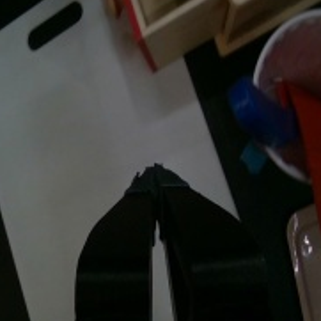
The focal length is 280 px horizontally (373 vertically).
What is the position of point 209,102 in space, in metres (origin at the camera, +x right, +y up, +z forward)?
(0.058, 0.052, 0.329)

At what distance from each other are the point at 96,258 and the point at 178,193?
0.143ft

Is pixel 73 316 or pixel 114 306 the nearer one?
pixel 114 306

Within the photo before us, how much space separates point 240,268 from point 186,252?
0.048 feet

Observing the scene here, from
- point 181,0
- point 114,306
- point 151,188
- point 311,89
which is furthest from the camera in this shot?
point 181,0

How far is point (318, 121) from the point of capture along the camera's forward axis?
0.249 metres

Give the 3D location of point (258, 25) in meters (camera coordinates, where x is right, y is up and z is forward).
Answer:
(0.108, 0.113, 0.312)

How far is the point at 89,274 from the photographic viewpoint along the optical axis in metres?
0.071

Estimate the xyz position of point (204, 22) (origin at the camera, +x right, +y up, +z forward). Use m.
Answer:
(0.044, 0.102, 0.273)

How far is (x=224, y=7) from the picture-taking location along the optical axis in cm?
26.7

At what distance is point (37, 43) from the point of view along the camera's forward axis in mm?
347

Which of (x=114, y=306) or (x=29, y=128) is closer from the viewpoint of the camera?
(x=114, y=306)

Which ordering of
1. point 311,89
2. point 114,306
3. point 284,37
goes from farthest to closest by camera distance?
point 311,89 → point 284,37 → point 114,306

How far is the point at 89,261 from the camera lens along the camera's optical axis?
0.238 feet

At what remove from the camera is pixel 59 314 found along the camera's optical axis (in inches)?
13.31

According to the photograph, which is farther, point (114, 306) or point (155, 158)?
point (155, 158)

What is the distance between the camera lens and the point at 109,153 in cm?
33.8

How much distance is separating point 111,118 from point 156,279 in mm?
155

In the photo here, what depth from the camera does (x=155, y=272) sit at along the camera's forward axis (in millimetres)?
329

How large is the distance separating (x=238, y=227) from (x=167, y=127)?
9.91 inches

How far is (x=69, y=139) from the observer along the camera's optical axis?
342 millimetres

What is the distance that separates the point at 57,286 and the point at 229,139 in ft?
0.815

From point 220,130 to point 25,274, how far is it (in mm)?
276
